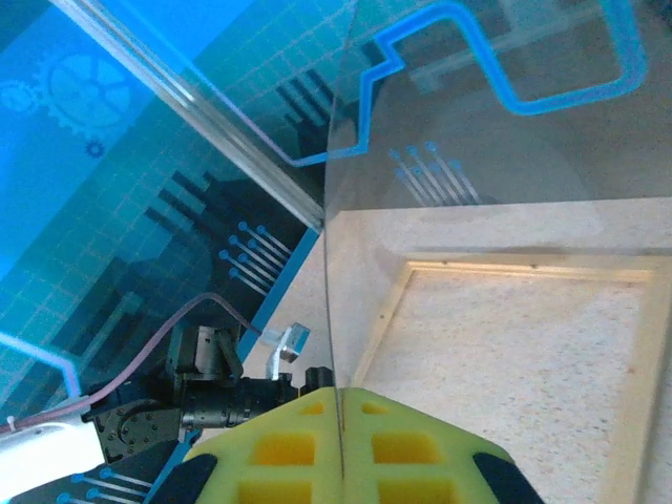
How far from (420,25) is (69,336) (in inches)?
28.08

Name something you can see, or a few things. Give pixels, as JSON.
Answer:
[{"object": "thin clear pane", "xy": [473, 137]}]

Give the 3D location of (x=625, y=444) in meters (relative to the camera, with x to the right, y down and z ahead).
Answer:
(0.242, 0.158, 0.342)

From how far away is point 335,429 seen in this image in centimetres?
7.0

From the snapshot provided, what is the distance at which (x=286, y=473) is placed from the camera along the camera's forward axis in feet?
0.192

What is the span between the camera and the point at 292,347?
50.8 cm

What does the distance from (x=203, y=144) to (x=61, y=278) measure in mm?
350

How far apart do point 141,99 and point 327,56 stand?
404 mm

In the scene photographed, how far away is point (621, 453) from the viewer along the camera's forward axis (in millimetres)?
340

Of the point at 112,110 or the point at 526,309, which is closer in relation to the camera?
the point at 526,309

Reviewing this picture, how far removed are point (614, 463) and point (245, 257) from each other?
71.1 cm

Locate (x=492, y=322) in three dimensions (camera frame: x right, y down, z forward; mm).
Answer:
(186, 80, 492)

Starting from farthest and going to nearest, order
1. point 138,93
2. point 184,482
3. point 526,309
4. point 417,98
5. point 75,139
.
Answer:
point 138,93 > point 75,139 > point 417,98 > point 526,309 > point 184,482

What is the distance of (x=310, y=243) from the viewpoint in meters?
0.926

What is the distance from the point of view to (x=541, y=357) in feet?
1.410

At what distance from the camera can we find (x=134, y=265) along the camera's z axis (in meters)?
0.748

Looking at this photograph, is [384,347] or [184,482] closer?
[184,482]

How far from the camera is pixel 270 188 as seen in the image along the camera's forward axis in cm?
89.3
